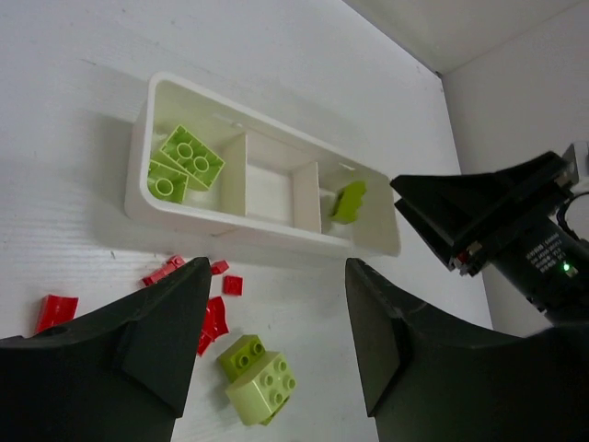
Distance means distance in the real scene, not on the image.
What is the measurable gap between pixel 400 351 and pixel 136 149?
0.746 ft

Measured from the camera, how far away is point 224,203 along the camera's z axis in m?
0.31

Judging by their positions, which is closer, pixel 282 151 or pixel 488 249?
pixel 488 249

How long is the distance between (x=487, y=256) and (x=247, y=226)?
184 millimetres

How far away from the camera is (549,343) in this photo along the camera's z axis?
0.04m

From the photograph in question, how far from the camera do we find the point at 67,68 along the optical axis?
0.26 meters

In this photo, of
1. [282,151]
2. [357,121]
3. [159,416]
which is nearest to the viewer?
[159,416]

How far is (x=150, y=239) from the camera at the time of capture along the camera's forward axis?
0.27 meters

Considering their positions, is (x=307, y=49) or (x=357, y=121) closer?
(x=307, y=49)

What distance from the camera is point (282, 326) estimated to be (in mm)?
337

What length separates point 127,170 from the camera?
0.27 metres

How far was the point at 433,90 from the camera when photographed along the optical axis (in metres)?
0.76

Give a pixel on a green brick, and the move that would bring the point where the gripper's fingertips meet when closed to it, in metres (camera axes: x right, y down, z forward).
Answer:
(258, 378), offset (-0.022, 0.095, 0.113)

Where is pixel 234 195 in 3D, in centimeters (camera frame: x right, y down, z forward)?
(-5.2, -2.5, 30.1)

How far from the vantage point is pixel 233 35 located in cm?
38.1

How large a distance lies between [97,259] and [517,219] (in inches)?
11.93

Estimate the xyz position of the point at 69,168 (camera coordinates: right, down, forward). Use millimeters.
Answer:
(-155, -40, 244)

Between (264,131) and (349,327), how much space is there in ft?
0.76
